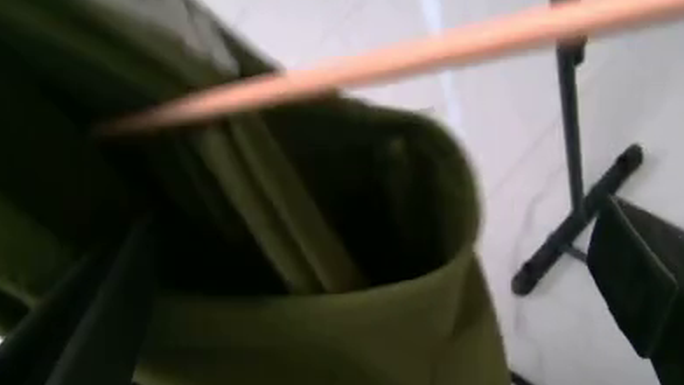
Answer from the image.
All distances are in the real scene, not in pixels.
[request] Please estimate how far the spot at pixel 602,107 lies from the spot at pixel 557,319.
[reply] Roughly 53.1 cm.
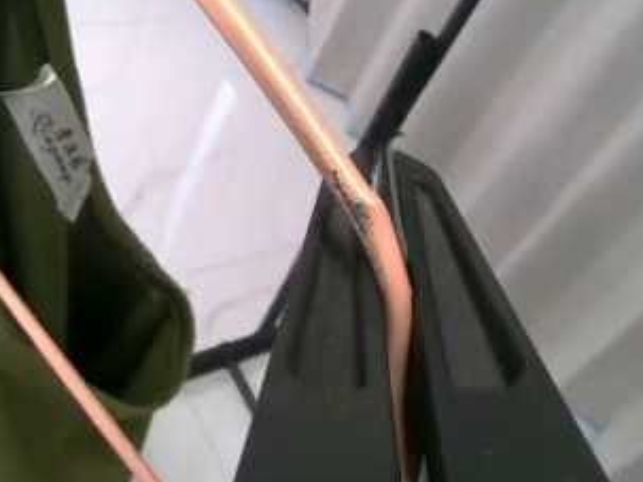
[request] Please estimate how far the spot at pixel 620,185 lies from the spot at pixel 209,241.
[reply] Roughly 83.4 cm.
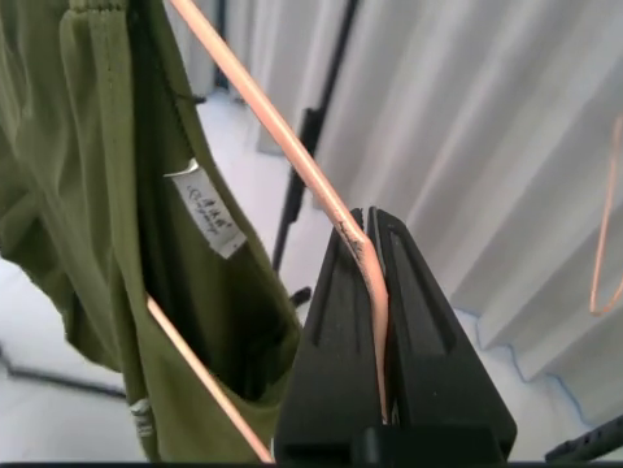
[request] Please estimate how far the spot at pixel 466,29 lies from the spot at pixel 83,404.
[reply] Roughly 137.6 cm.
